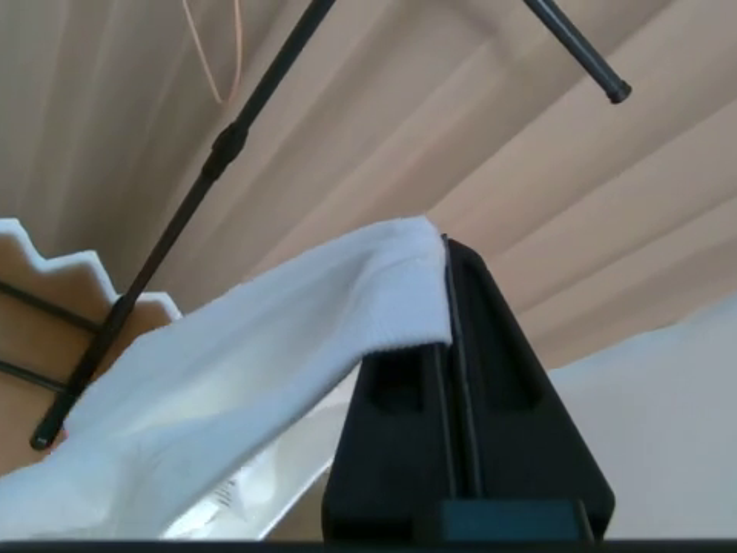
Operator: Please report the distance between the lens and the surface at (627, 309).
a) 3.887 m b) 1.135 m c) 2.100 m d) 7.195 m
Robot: b
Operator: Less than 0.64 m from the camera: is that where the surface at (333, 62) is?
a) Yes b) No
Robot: b
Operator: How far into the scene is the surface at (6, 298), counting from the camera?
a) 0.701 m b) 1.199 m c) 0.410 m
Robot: b
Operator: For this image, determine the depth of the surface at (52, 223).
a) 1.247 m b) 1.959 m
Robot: a
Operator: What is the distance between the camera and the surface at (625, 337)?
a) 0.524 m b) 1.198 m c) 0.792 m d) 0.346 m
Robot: b
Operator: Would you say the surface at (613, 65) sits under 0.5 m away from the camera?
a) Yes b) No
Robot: b
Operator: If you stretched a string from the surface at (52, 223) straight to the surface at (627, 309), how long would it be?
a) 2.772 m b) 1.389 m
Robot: b
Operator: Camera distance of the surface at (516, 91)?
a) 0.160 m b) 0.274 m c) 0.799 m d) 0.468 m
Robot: c
